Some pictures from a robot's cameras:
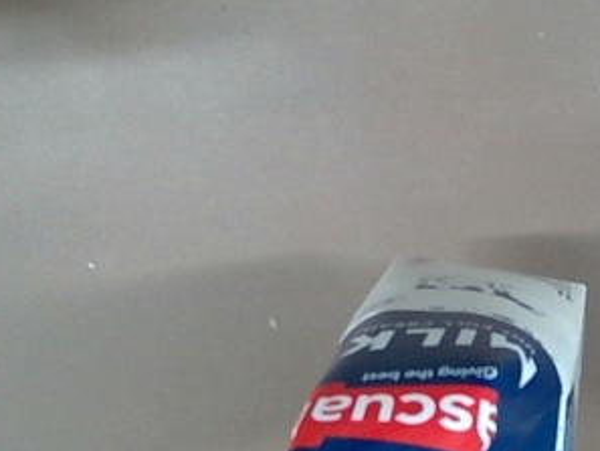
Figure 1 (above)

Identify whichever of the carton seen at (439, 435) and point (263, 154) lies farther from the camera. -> point (263, 154)
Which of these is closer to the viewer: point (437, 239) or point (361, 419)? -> point (361, 419)
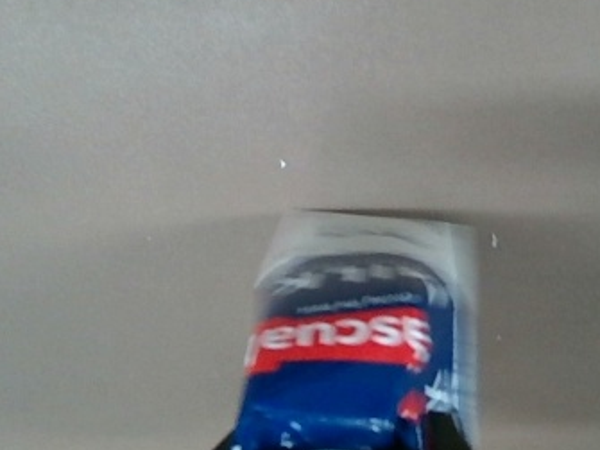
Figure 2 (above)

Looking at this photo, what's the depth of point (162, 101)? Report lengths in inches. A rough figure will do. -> approximately 12 in
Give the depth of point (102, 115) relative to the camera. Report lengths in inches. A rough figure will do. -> approximately 13 in
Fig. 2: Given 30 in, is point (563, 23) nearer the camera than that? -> yes
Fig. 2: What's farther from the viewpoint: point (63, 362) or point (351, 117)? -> point (63, 362)
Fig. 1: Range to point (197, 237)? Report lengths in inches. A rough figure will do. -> approximately 17 in
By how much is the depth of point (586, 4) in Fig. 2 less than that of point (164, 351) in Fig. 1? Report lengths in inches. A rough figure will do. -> 6 in
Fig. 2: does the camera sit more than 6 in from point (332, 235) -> yes
